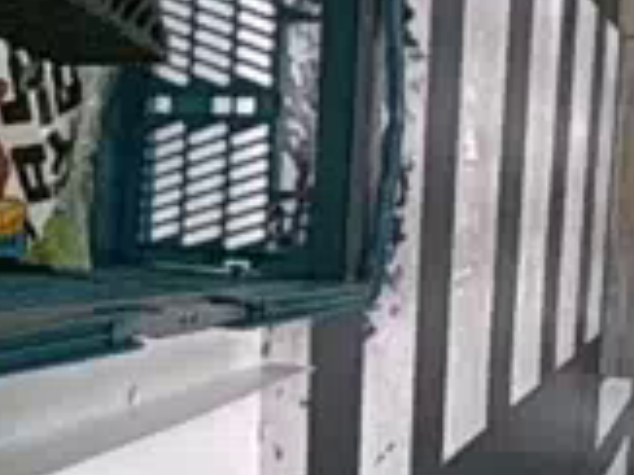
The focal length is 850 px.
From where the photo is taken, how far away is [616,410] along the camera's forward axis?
24.175 feet

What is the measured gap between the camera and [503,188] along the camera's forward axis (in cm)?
370.2

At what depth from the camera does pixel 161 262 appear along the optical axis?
484 mm

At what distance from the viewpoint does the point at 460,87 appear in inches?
123.84

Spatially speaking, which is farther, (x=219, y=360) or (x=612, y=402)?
(x=612, y=402)

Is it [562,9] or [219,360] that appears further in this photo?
[562,9]

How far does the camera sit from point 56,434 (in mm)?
472

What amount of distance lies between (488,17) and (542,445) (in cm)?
261.8

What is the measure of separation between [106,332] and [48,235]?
0.155m

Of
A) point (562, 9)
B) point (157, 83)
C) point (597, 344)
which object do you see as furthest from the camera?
point (597, 344)

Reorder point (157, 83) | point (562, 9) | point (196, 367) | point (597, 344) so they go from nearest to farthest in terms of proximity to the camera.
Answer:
1. point (157, 83)
2. point (196, 367)
3. point (562, 9)
4. point (597, 344)

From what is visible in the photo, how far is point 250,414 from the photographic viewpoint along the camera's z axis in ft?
2.083

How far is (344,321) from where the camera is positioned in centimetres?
243.9

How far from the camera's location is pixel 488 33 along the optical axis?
336.7cm

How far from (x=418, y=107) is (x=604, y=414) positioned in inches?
192.34

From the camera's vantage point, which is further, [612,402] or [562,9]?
[612,402]

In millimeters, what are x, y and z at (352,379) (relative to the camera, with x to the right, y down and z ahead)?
(108, 420, 2496)

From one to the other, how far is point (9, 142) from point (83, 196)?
68mm

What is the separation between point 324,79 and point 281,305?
0.446 ft

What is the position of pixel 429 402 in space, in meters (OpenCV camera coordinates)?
(0.417, 0.611, 3.068)

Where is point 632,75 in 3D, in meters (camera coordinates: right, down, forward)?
(2.503, -1.300, 6.488)

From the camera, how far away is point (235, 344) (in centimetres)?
61.4

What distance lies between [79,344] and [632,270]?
6.913 m
